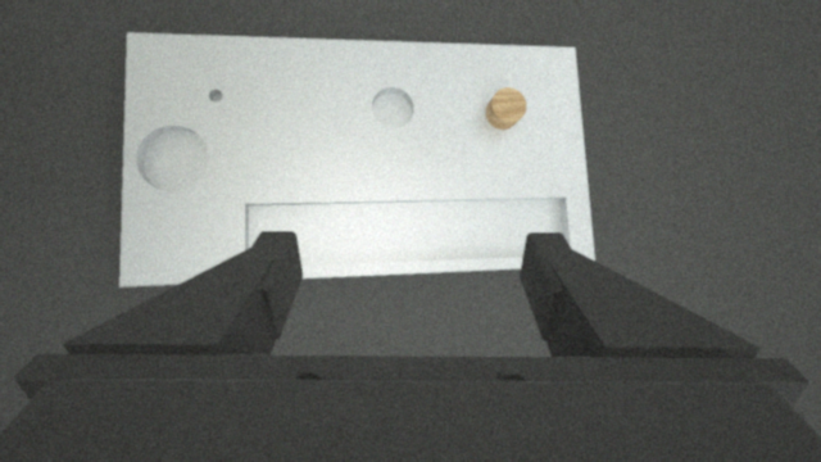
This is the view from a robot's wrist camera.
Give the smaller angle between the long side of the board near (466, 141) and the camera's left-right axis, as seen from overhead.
3°
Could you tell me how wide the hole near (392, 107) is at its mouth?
2cm
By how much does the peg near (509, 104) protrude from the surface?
1cm
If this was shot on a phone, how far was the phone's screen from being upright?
80°
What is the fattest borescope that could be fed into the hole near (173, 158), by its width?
3cm
